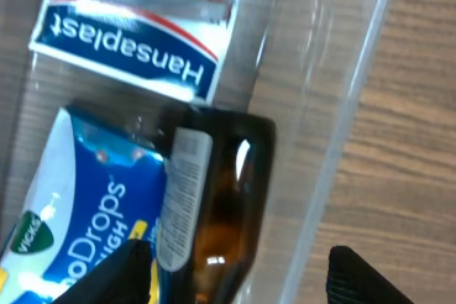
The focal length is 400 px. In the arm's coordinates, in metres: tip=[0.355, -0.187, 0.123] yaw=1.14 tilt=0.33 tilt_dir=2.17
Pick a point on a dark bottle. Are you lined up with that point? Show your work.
Dark bottle: pixel (224, 142)
Going straight down, the gripper lands at: (210, 186)
Error right in the picture ≈ 0.006 m
Error up in the picture ≈ 0.016 m
Picture right, in the arm's axes = (cos(yaw), sin(yaw)) = (cos(1.14), sin(1.14)) = (0.418, 0.909)
Picture up, in the arm's axes = (-sin(yaw), cos(yaw)) = (-0.909, 0.418)
Move = error right · picture right + error up · picture up = 0.006 · (0.418, 0.909) + 0.016 · (-0.909, 0.418) = (-0.012, 0.012) m
New position = tip + move = (0.355, -0.187) + (-0.012, 0.012) = (0.343, -0.175) m
Length of the move = √((-0.012)² + 0.012²) = 0.017 m
Lined up (within 0.02 m)? 0.017 < 0.02, so yes
